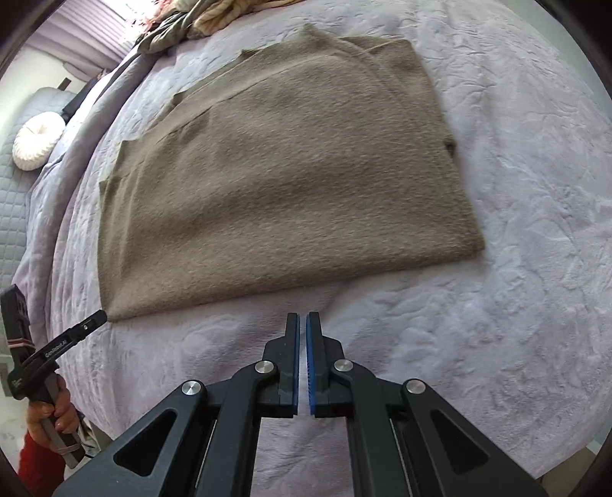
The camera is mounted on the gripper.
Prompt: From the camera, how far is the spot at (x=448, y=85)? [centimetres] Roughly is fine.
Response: about 15 cm

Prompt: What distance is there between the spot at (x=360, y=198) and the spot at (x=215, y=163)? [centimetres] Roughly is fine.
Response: about 14 cm

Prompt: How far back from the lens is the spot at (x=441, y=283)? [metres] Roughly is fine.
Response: about 0.13 m

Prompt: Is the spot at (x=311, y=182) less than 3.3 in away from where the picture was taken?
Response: no

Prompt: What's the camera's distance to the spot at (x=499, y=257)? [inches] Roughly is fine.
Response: about 5 in

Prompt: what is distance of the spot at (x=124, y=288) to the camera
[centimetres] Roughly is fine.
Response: about 23 cm

